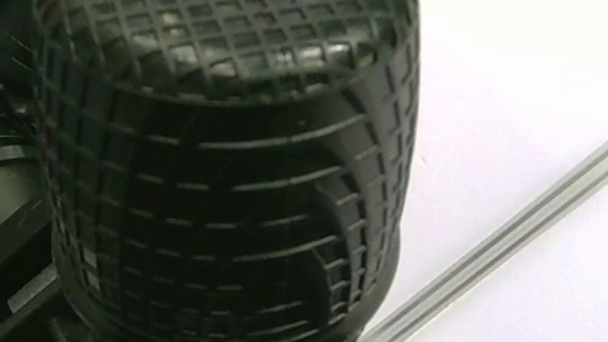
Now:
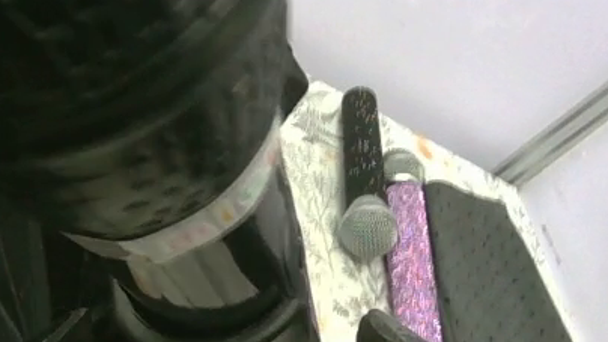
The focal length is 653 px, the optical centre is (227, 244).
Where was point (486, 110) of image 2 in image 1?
hidden
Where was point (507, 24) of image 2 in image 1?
hidden
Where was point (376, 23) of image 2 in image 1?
hidden
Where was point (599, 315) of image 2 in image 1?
out of view
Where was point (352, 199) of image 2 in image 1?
out of view
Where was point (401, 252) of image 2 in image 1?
out of view
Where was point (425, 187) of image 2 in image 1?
out of view
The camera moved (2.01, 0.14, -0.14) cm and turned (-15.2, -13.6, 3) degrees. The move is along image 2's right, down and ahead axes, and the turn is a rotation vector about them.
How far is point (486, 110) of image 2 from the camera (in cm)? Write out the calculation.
In image 1: hidden, so can't triangulate
Depth ≈ 84.6 cm
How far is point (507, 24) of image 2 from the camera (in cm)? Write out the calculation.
In image 1: hidden, so can't triangulate
Depth ≈ 74.8 cm
